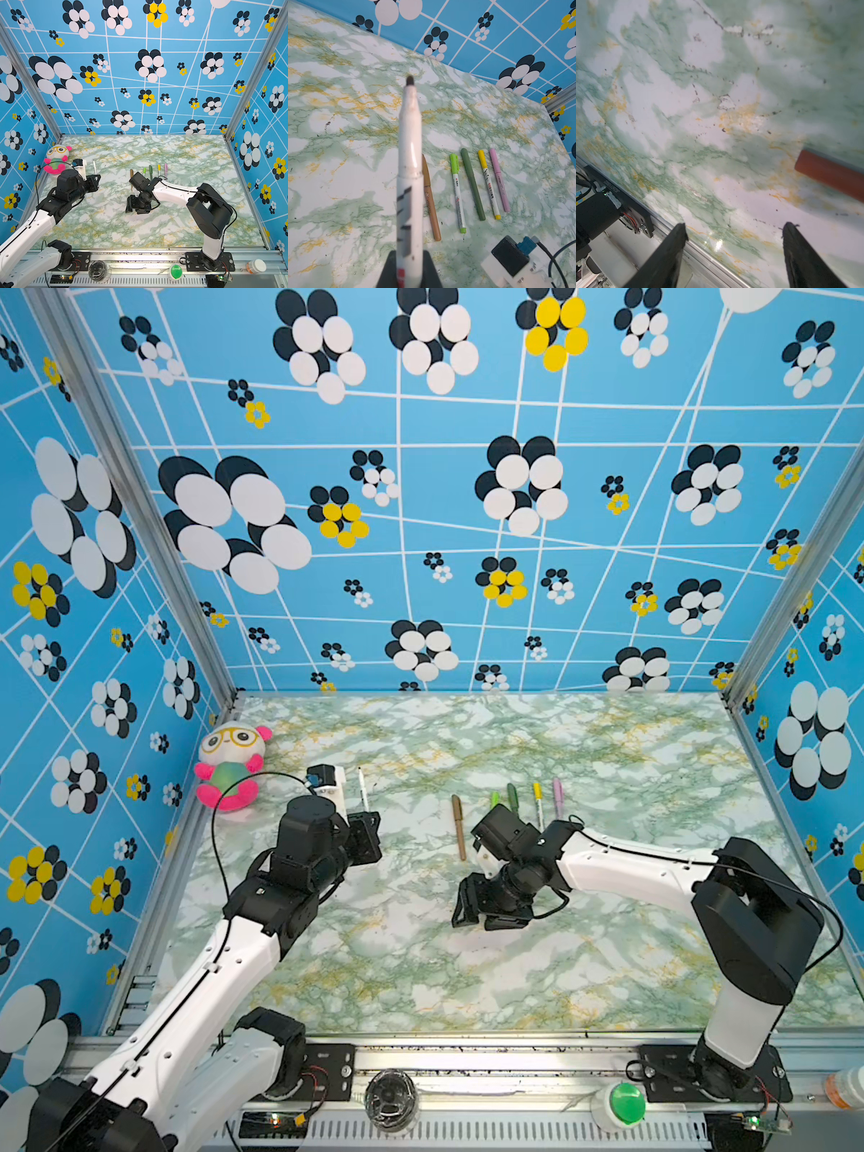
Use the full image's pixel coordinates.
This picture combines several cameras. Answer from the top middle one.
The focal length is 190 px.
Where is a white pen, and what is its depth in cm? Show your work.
Pixel: (409, 169)
Endpoints: (396, 204), (423, 204)
Span in pixels = 423 − 396 = 27 px
Physical span ≈ 1.0 cm
Depth = focal length × physical span ÷ span in pixels = 190 × 1.0 ÷ 27 = 7.0 cm
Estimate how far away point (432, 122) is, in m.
0.413
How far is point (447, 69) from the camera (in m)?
0.531
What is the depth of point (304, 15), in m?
0.372
